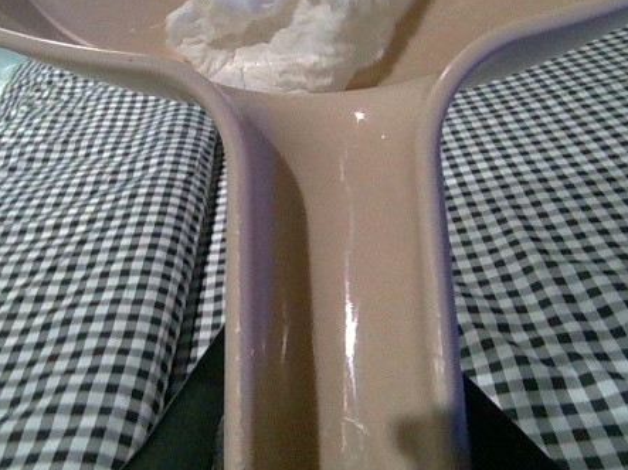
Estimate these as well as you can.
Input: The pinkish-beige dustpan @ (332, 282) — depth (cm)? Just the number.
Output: 8.5
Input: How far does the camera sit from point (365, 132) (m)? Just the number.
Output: 0.091
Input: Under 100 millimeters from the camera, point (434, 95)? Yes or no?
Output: yes
